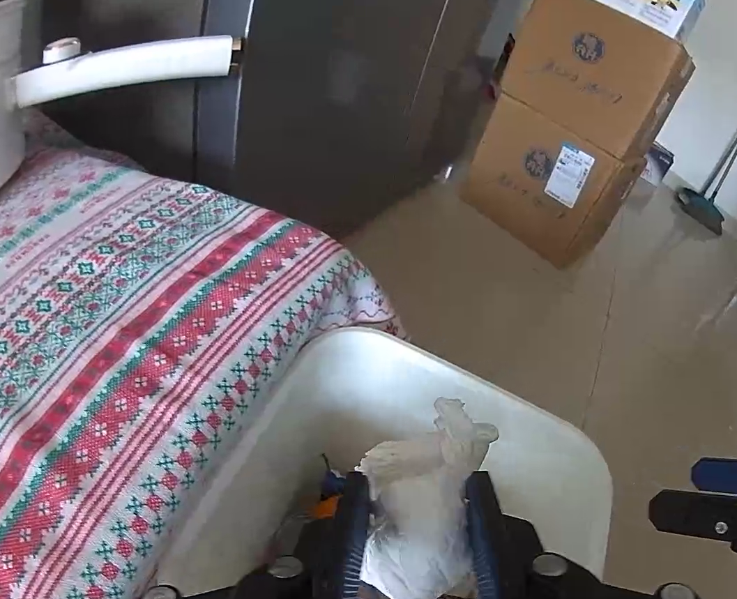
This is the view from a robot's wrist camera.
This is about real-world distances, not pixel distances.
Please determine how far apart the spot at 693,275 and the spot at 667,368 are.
about 689mm

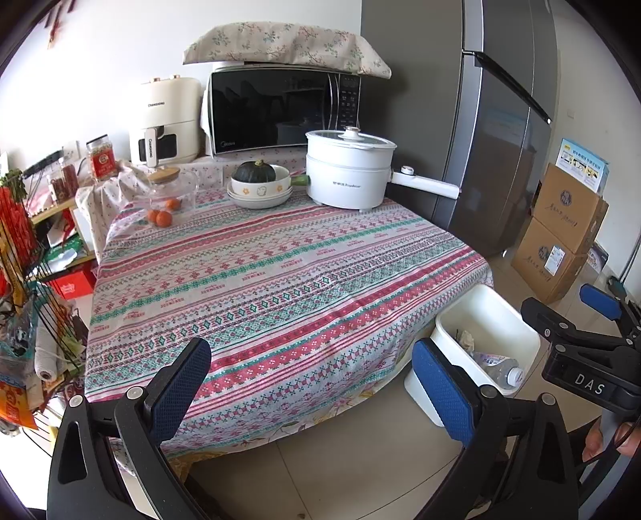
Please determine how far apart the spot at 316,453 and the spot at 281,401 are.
about 279mm

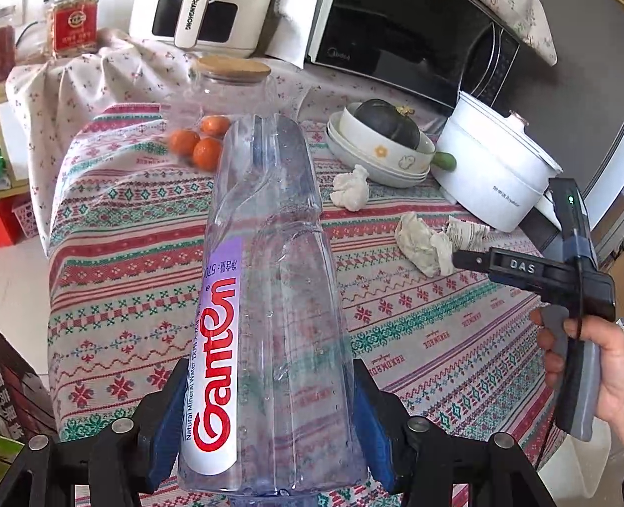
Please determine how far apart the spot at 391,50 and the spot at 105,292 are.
about 534mm

